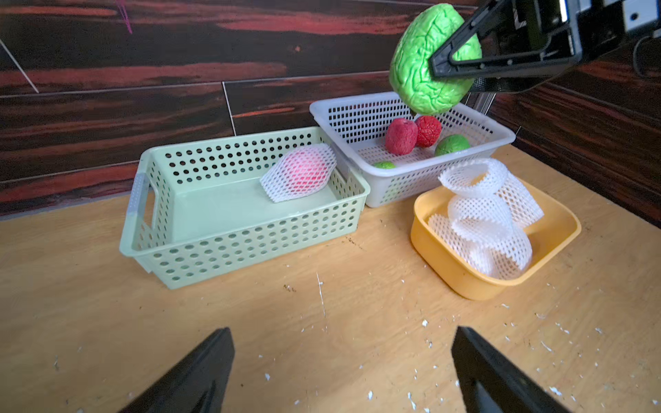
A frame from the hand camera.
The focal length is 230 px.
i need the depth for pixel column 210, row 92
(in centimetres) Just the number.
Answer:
38.7
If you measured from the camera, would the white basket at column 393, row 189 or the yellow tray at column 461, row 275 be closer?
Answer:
yellow tray
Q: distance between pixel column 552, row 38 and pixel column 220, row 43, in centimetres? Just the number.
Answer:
40.1
